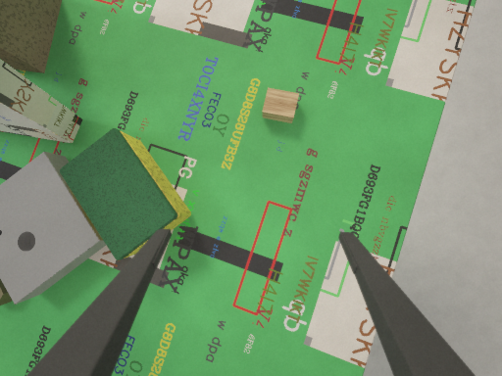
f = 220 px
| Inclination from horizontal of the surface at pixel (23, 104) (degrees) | 90 deg |
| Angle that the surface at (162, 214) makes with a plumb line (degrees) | 90 deg |
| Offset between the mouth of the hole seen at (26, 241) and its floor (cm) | 1.1 cm |
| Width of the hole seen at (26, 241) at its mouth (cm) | 1.8 cm |
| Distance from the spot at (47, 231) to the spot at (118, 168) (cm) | 9.7 cm |
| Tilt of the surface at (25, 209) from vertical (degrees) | 90 deg |
